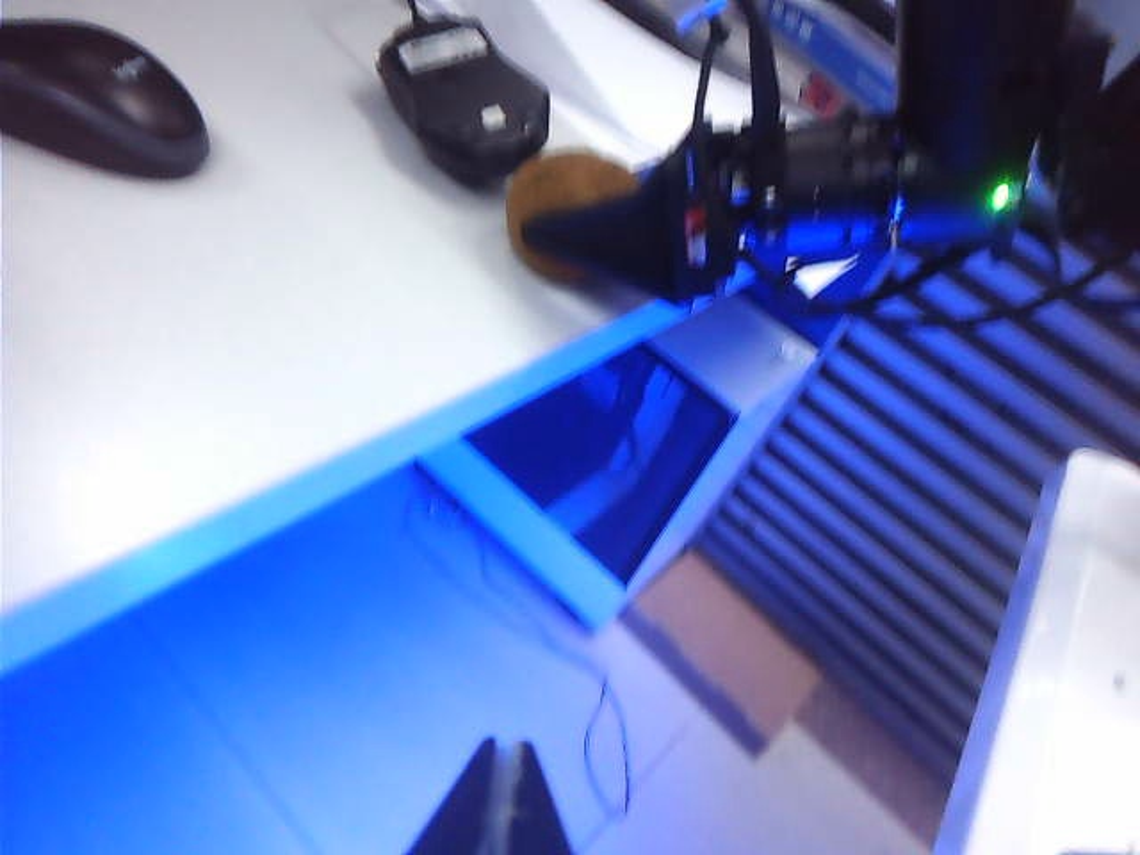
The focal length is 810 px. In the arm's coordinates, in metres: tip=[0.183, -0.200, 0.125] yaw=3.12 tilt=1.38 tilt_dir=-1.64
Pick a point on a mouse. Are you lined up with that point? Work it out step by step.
Mouse: at (476, 114)
Going straight down, the gripper lands: below the picture
Error right in the picture ≈ -0.036 m
Error up in the picture ≈ 0.350 m
Picture right, in the arm's axes = (cos(yaw), sin(yaw)) = (cos(3.12), sin(3.12)) = (-1.000, 0.022)
Picture up, in the arm's axes = (-sin(yaw), cos(yaw)) = (-0.022, -1.000)
Move = error right × picture right + error up × picture up = -0.036 × (-1.000, 0.022) + 0.350 × (-0.022, -1.000) = (0.028, -0.351) m
Goal = tip + move = (0.183, -0.200) + (0.028, -0.351) = (0.211, -0.551) m
Distance to move = √(0.028² + (-0.351)²) = 0.352 m
Lined up (within 0.02 m)? 0.352 ≥ 0.02, so no
